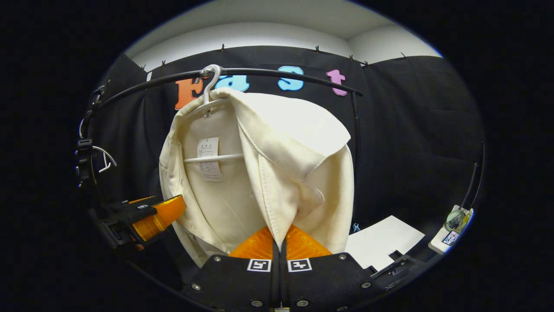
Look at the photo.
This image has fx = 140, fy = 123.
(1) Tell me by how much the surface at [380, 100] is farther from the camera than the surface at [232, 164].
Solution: 67.1 cm
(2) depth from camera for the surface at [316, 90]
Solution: 88.1 cm
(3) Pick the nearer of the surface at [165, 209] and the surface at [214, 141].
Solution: The surface at [165, 209]
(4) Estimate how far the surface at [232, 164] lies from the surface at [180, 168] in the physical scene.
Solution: 10.5 cm
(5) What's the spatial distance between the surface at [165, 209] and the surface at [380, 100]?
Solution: 148.8 cm
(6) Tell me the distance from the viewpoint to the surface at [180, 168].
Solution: 20.8 cm
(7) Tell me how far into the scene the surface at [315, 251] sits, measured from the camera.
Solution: 7.9 cm
